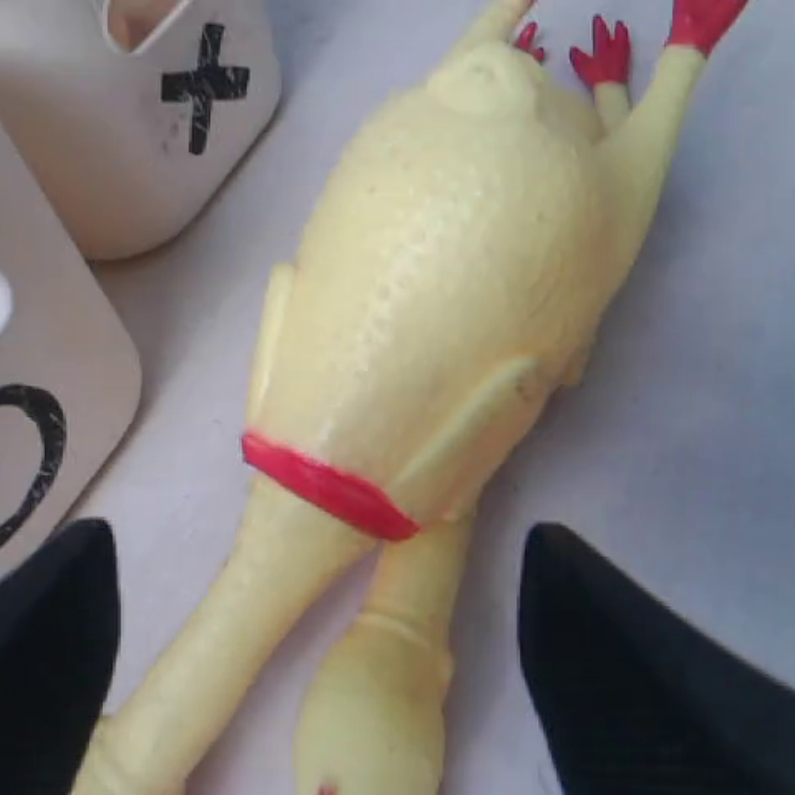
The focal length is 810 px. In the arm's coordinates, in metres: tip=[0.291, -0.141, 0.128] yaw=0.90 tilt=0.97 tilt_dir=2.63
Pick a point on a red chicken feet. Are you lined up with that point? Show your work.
Red chicken feet: pixel (607, 65)
Where the gripper would land if it went straight down: (403, 711)
Error right in the picture: about 0.104 m
Error up in the picture: about 0.284 m
Picture right, in the arm's axes = (cos(yaw), sin(yaw)) = (cos(0.90), sin(0.90)) = (0.622, 0.783)
Picture up, in the arm's axes = (-sin(yaw), cos(yaw)) = (-0.783, 0.622)
Move = error right * picture right + error up * picture up = 0.104 * (0.622, 0.783) + 0.284 * (-0.783, 0.622) = (-0.158, 0.258) m
Goal = tip + move = (0.291, -0.141) + (-0.158, 0.258) = (0.133, 0.117) m
Distance to move = sqrt((-0.158)^2 + 0.258^2) = 0.303 m
Lined up (within 0.02 m)? 0.303 >= 0.02, so no
